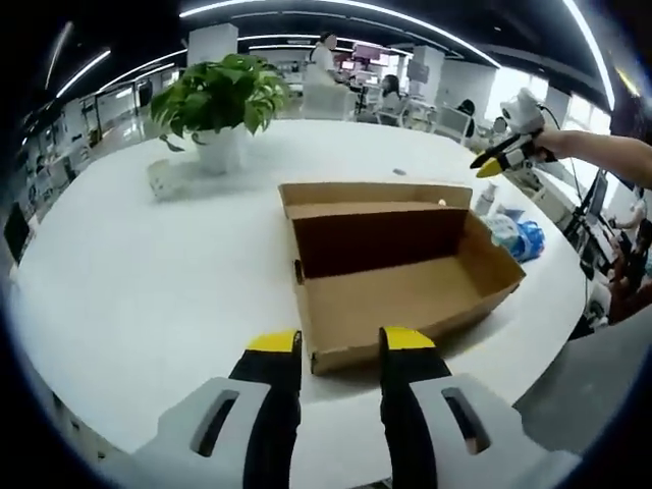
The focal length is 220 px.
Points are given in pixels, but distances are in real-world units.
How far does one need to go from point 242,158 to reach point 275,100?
0.173 m

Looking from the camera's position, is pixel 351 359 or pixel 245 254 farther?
pixel 245 254

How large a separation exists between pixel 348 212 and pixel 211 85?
0.384 meters

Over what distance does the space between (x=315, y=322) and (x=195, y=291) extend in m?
0.172

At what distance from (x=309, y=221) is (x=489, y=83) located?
642.5 cm

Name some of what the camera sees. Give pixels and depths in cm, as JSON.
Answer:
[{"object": "pack", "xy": [514, 236], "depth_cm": 31.1}, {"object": "brown cardboard shoe box", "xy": [392, 290], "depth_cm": 28.6}, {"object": "potted green plant", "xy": [219, 107], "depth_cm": 33.2}]

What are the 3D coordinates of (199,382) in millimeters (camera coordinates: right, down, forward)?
(-152, 163, 162)

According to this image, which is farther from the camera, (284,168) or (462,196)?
(284,168)

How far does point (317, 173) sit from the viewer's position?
0.514 metres

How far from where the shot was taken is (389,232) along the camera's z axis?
11.50 inches

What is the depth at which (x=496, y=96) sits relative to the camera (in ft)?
11.124

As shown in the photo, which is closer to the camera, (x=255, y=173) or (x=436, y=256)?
(x=436, y=256)

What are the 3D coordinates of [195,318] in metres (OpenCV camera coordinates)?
(-0.180, 0.105, 0.219)

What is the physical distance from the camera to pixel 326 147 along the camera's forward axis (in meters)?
0.663

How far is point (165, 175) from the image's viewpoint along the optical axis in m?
0.368

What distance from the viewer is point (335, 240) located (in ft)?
0.900

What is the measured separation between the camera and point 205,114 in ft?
1.076

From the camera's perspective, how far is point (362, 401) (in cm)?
17.7
